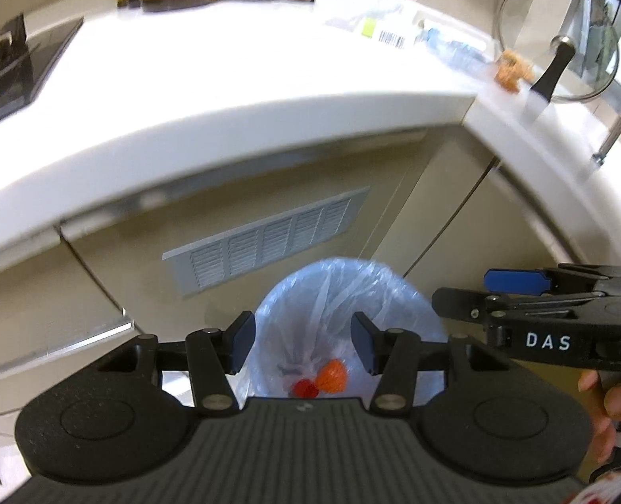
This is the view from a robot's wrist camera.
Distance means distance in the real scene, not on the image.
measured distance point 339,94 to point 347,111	1.7 cm.
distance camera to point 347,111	18.1 cm.
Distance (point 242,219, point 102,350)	26.1 cm.
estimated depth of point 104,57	16.9 cm.
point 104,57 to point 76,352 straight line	32.7 cm.
